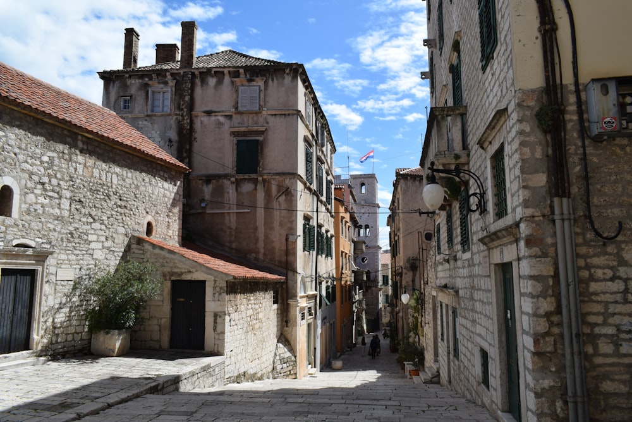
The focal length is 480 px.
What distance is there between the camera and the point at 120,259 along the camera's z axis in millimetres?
12891

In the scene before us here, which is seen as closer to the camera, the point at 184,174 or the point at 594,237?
the point at 594,237

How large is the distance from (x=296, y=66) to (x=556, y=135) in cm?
1484

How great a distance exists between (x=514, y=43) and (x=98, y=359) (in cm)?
1072

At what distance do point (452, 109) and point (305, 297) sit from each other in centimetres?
1219

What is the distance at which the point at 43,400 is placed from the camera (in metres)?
7.39

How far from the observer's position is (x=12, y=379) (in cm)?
878

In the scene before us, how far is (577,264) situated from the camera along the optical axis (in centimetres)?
546

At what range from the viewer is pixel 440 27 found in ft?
43.4

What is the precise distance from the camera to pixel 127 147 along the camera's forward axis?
42.8ft

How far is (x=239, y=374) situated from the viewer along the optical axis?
13.0 m

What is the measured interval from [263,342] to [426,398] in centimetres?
746

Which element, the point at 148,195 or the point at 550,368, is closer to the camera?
the point at 550,368

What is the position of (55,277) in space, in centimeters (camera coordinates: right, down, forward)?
(-594, 152, 1093)

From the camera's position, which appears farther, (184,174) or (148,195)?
(184,174)

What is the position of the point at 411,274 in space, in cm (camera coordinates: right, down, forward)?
(545, 366, 2741)

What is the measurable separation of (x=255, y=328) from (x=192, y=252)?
304cm

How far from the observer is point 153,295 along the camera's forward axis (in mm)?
12211

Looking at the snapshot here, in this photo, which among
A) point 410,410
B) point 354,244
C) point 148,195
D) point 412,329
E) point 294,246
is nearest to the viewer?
point 410,410

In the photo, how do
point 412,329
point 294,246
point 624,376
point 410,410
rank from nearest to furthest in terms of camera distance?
1. point 624,376
2. point 410,410
3. point 294,246
4. point 412,329

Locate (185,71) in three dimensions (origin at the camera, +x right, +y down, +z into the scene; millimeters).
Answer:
(-5268, -5638, 19312)

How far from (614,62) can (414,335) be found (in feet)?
59.3

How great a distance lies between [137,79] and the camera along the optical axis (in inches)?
770
